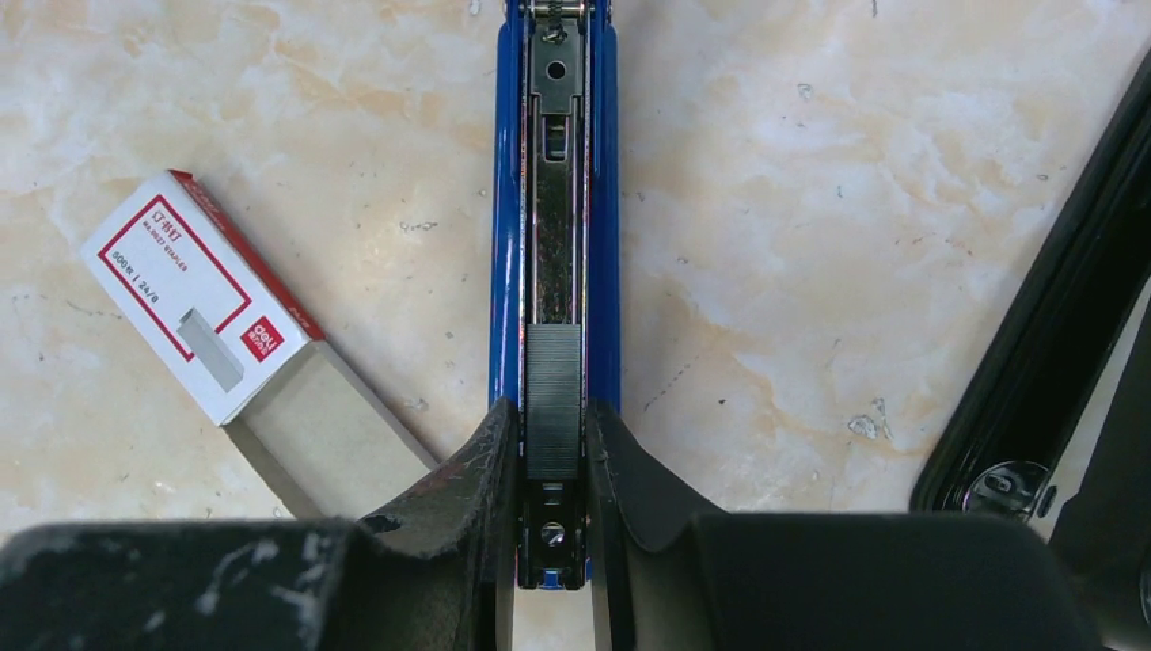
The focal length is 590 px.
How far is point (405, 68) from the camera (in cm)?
17.8
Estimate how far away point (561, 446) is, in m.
0.129
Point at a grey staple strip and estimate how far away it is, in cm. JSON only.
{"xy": [553, 365], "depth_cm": 13.0}
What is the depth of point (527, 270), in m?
0.130
